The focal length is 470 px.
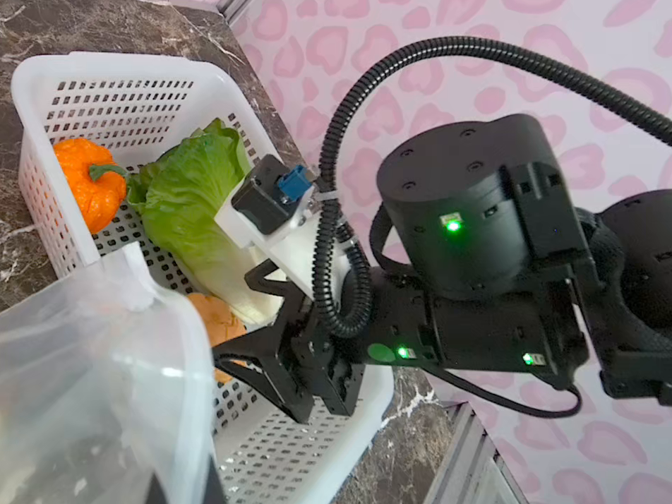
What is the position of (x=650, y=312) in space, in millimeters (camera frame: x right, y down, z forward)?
(123, 21, 253)

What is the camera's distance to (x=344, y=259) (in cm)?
30.6

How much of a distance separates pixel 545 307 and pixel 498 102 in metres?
0.53

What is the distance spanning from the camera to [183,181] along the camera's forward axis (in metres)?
0.38

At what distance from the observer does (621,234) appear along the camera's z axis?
0.28 meters

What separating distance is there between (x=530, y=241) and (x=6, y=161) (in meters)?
0.38

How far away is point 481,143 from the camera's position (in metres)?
0.25

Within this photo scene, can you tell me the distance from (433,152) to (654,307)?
0.10 meters

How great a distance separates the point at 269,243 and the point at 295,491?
16.6 cm

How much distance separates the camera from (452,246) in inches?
9.44

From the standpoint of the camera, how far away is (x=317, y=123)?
32.92 inches

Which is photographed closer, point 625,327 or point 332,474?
point 625,327

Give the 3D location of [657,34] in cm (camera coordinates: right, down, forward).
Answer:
(34.4, -23.6, 66.2)

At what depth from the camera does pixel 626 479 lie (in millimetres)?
809

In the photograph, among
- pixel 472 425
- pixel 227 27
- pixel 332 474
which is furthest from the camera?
pixel 472 425

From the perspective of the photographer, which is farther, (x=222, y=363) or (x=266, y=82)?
(x=266, y=82)

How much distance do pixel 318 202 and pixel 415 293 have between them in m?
0.07

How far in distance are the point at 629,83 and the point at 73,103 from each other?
643 millimetres

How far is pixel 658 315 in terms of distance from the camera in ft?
0.82

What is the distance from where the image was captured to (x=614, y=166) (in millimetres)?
715

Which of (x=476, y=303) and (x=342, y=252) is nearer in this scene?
(x=476, y=303)

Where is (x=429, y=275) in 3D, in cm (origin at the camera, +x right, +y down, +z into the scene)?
(4.0, 0.9, 25.8)

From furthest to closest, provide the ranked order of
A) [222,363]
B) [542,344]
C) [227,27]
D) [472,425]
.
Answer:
[472,425]
[227,27]
[222,363]
[542,344]
